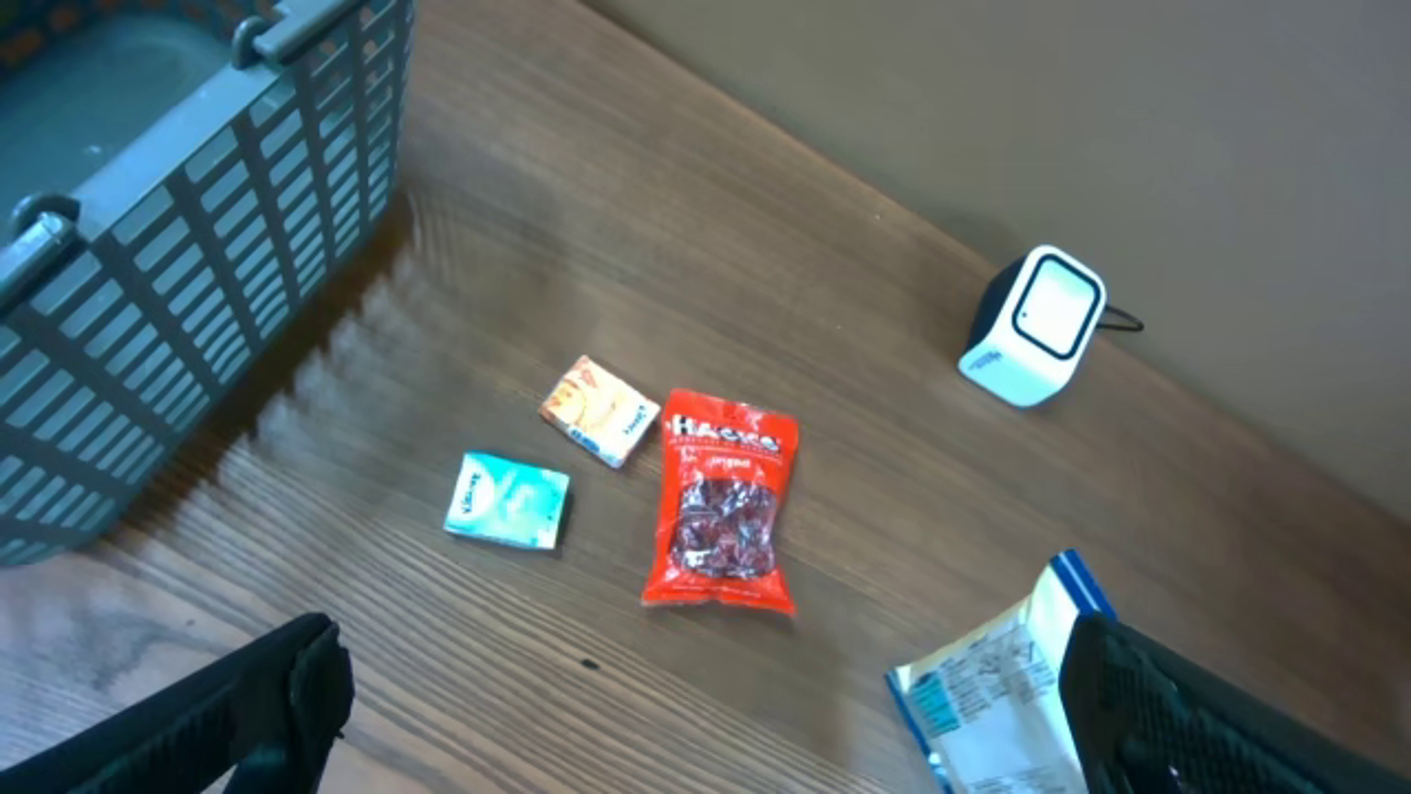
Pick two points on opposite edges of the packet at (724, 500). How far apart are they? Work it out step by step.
Physical size: about 15.5 cm
Edges: (718, 601), (731, 403)
Apparent size = sqrt((731 - 718)^2 + (601 - 403)^2) = 198 px
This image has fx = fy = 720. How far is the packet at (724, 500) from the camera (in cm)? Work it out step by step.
Depth = focal length * physical size / apparent size = 720 * 15.5 / 198 = 56.4 cm
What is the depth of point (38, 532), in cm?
34.7
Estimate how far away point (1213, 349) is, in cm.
72.3
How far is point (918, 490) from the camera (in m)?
0.619
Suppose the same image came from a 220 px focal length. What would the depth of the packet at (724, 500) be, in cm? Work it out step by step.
Depth = focal length * physical size / apparent size = 220 * 15.5 / 198 = 17.2 cm
